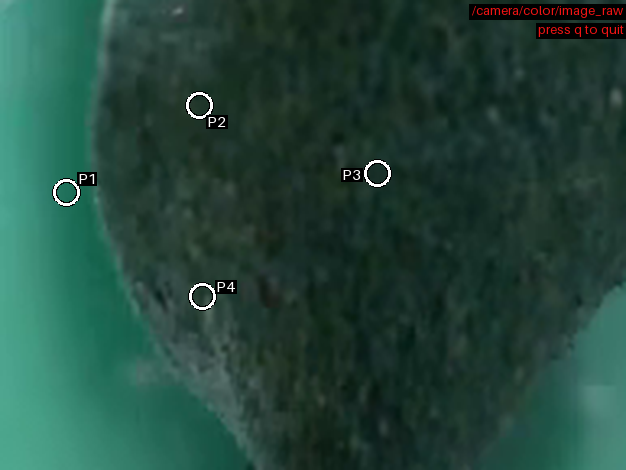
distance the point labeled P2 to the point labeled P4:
1.5 cm
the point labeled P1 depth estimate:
12.2 cm
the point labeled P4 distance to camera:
8.0 cm
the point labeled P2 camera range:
8.1 cm
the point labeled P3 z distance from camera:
7.6 cm
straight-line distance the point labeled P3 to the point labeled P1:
5.6 cm
